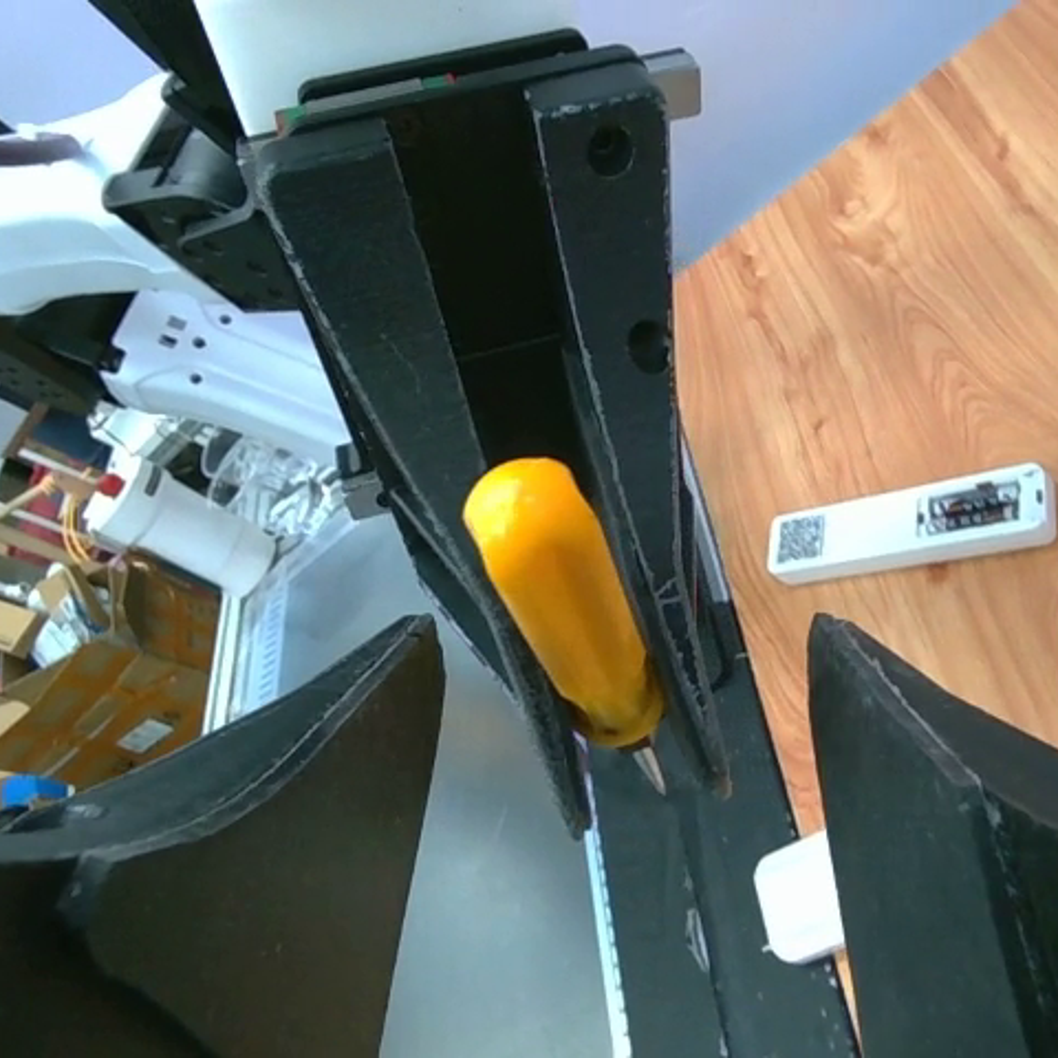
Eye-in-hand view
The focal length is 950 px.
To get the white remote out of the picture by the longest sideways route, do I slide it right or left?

left

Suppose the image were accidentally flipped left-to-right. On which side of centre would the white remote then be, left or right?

left

